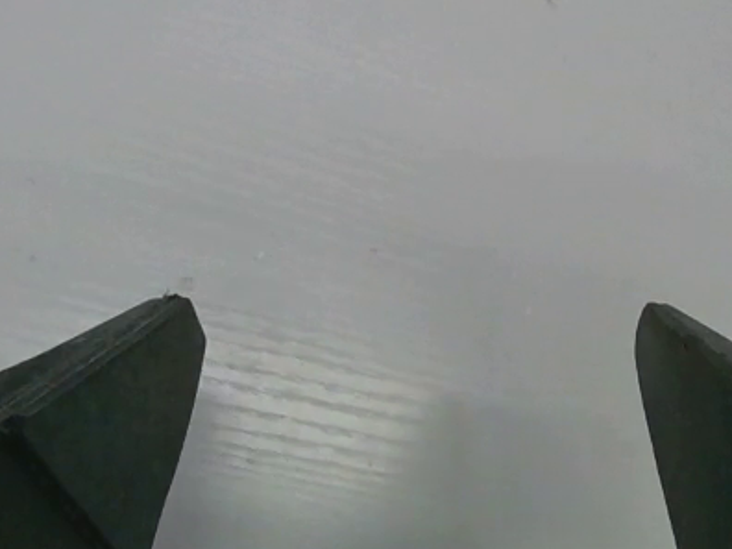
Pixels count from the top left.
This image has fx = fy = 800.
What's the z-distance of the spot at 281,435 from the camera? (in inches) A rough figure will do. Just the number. 8
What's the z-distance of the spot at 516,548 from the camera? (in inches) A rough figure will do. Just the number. 9
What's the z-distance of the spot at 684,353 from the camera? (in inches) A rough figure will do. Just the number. 5
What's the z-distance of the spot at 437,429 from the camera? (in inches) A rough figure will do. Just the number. 9
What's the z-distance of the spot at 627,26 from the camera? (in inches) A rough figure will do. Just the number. 11
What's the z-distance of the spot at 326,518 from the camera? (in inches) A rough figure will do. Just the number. 8
